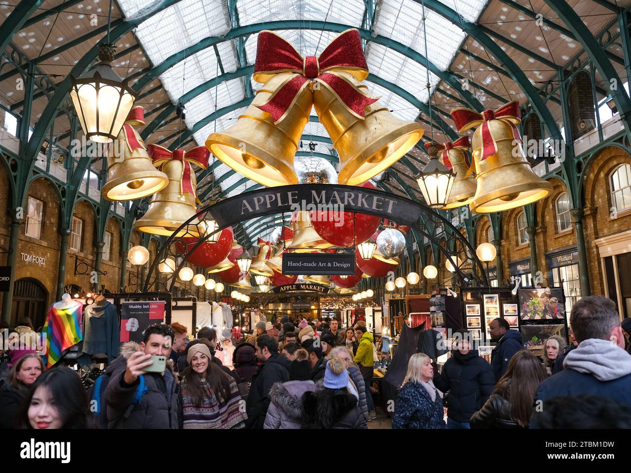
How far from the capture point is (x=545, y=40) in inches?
464

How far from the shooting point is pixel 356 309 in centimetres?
2590

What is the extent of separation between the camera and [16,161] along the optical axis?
12.2m

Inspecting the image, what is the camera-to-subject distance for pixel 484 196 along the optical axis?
11.4ft

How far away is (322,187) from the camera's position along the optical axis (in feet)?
18.7

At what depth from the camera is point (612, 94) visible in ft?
31.4

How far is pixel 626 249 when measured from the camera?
35.5ft

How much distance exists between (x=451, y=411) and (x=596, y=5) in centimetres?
1021

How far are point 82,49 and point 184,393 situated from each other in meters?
12.0

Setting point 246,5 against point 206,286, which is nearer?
point 246,5

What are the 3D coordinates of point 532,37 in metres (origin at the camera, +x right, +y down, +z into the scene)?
(5.66, -5.20, 11.90)

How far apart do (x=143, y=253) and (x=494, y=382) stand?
7885 mm

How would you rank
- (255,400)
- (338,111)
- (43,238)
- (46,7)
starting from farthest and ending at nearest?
(43,238) → (46,7) → (255,400) → (338,111)

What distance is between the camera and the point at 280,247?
1160 cm

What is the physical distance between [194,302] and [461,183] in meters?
7.14

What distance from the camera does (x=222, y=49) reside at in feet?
53.0

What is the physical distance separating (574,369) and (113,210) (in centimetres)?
1932

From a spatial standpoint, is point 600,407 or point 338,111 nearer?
point 600,407

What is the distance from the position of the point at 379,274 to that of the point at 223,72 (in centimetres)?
1041

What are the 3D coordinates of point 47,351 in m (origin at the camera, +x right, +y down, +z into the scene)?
(-3.51, 1.50, 5.99)

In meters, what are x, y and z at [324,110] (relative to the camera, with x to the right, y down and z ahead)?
(0.06, -0.74, 2.69)

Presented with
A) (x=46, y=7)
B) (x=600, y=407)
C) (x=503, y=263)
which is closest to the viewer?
(x=600, y=407)

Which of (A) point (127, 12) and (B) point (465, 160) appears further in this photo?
(A) point (127, 12)
